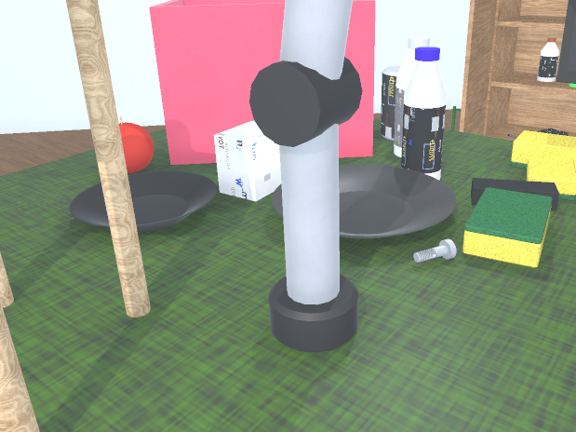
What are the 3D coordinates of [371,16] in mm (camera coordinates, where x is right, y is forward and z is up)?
(113, 717, 270)

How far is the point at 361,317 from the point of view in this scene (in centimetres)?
44.2

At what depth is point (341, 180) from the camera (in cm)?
68.6

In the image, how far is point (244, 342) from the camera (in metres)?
0.422

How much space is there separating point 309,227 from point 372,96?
0.441 metres

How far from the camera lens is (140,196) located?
0.686 meters

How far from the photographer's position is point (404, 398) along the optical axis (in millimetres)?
359

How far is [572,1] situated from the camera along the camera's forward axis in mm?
499

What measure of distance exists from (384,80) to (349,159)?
152 mm

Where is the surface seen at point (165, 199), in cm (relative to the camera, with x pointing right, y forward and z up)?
(-15.1, 67.5, 2.0)

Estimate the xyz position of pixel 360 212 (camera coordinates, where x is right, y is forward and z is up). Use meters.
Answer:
(0.083, 0.615, 0.004)

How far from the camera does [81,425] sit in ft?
1.166

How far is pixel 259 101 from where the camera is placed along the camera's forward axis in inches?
13.51

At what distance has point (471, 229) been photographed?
1.676 feet

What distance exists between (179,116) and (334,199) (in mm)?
460

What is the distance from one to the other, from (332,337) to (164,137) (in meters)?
0.631
